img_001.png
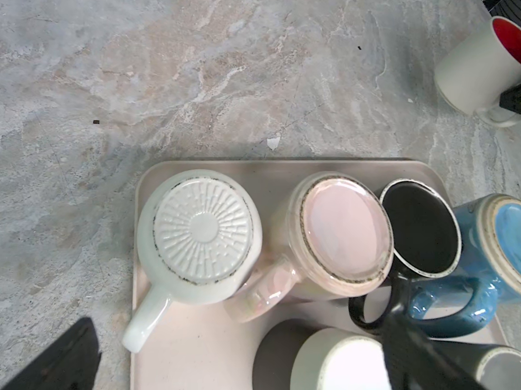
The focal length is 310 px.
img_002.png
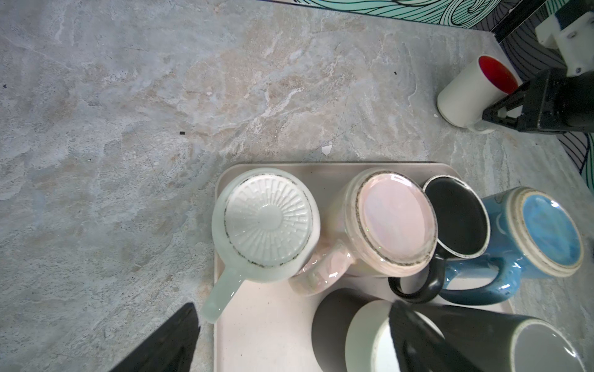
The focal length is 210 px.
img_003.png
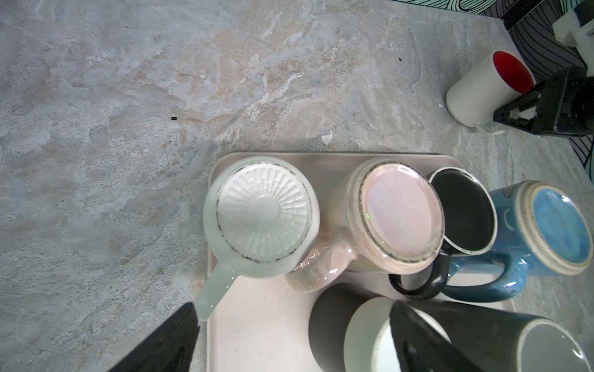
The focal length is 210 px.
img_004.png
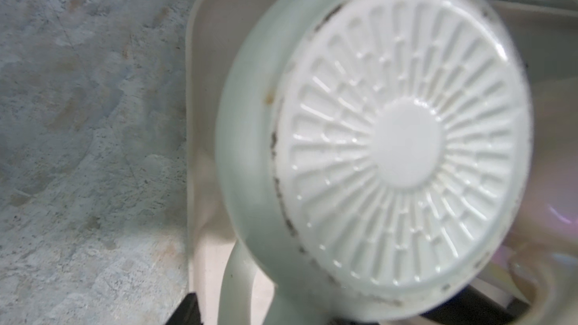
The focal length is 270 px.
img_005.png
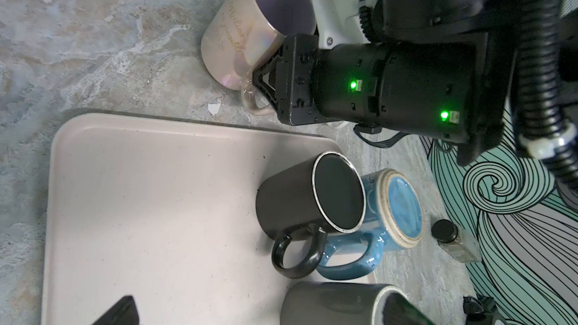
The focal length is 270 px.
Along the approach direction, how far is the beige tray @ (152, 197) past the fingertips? 152 mm
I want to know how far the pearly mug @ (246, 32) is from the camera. 268 mm
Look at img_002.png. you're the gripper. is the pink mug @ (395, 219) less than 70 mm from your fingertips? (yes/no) no
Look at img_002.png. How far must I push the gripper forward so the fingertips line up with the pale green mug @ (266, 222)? 80 mm
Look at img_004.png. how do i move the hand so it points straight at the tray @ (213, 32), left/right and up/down left 25 mm and up 77 mm
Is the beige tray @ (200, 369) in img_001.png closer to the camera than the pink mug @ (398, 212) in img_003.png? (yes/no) no
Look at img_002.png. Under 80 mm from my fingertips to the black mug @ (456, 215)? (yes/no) no
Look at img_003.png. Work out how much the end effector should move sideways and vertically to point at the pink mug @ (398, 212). right 82 mm and up 1 mm
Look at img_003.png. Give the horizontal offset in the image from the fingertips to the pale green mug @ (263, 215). left 23 mm
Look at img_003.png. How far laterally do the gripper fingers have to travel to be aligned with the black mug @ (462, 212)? right 163 mm
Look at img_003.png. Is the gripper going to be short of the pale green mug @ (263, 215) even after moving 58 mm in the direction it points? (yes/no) yes
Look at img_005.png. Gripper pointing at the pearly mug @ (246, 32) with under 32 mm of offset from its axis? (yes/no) no
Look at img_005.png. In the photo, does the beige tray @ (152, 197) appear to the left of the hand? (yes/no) yes
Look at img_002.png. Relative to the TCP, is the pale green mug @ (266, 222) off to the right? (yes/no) no
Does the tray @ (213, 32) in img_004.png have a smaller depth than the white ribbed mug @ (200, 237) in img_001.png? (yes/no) yes
